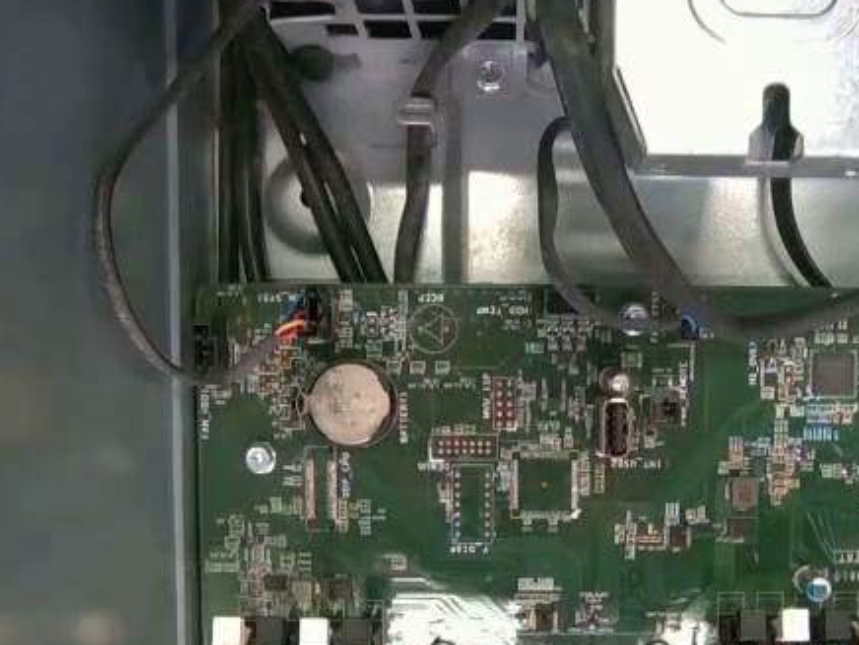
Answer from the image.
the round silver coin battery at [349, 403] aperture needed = 0.9 inches
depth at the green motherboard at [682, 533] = 8.0 inches
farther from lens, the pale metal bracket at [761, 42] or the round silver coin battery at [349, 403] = The round silver coin battery
